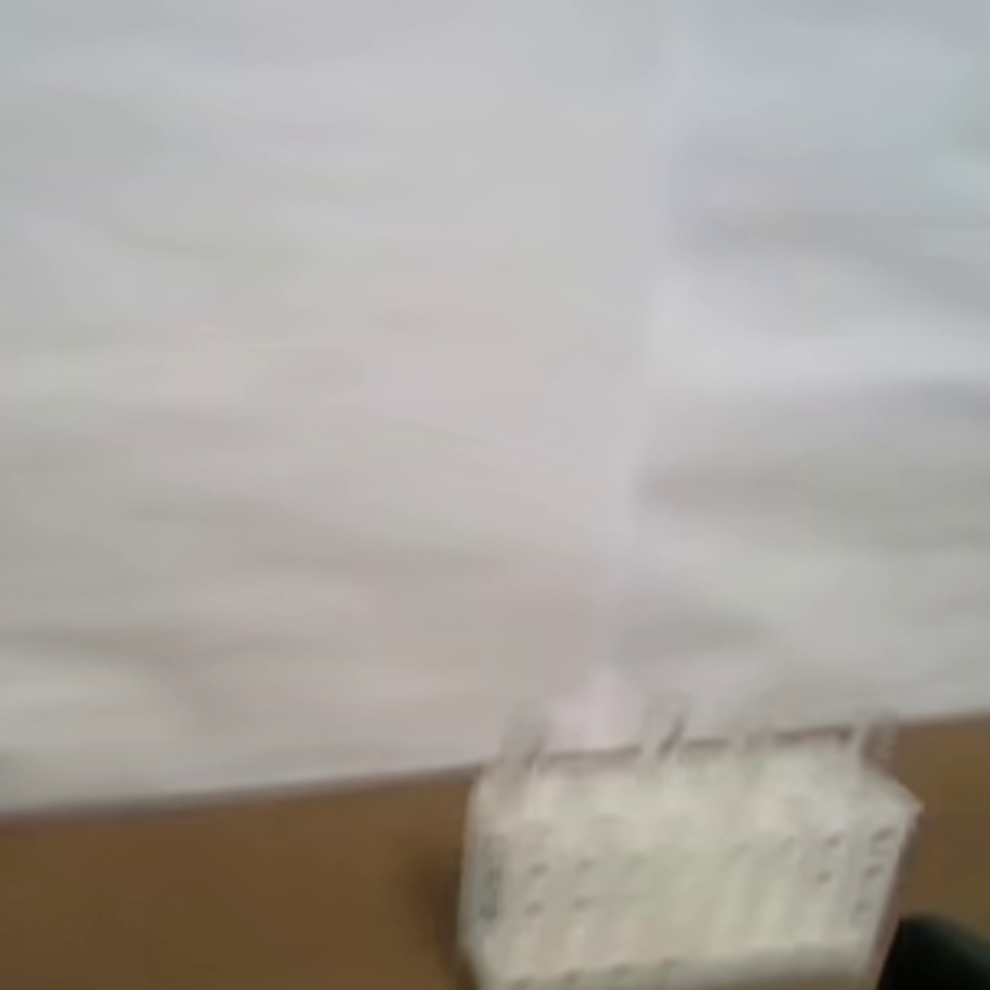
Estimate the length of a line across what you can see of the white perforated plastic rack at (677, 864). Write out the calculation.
Actual size ≈ 19.3 cm
Edge pixels: (464, 888), (913, 818)
Apparent size = √((913 - 464)² + (888 - 818)²) = 454 px
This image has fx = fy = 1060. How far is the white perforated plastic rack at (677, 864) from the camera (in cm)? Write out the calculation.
Distance = focal length × actual size / apparent size = 1060 × 19.3 / 454 = 45.1 cm
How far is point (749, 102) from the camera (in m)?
0.496
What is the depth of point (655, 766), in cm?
46.5
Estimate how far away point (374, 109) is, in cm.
46.5
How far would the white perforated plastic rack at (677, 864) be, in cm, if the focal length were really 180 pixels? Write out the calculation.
Distance = focal length × actual size / apparent size = 180 × 19.3 / 454 = 7.7 cm
